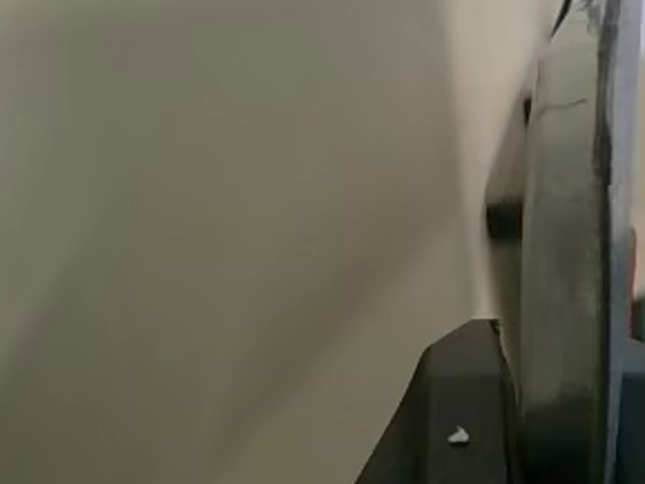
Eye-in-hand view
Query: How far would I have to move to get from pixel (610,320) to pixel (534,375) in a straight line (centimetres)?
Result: Approx. 0.8cm.
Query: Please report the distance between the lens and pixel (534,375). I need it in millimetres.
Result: Approx. 68mm.
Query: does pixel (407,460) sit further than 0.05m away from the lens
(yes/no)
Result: Yes.
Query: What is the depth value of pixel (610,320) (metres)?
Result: Approx. 0.063m.
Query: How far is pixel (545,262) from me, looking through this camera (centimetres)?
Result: Approx. 6.8cm.
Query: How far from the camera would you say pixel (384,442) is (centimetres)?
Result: Approx. 7.3cm.
